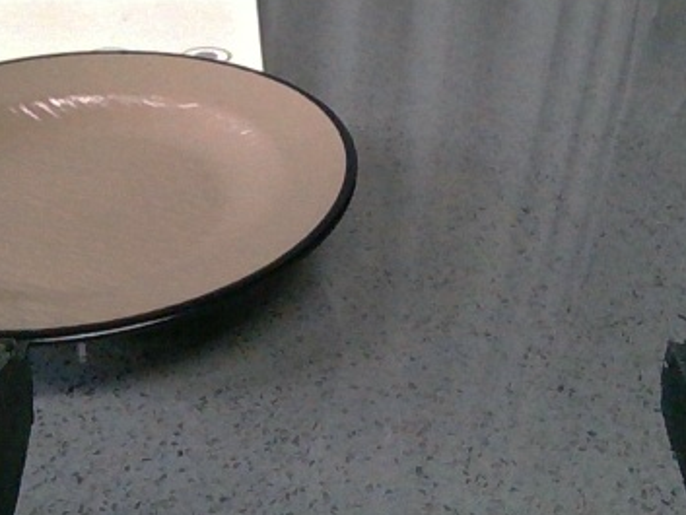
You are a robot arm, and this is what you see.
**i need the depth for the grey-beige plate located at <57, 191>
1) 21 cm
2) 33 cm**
2)

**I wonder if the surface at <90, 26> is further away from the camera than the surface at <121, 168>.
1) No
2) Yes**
2)

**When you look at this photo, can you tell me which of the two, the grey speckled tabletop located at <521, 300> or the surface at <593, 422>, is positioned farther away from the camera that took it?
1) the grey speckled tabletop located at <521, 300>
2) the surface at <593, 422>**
1)

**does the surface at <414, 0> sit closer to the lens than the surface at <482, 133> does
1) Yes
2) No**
2)

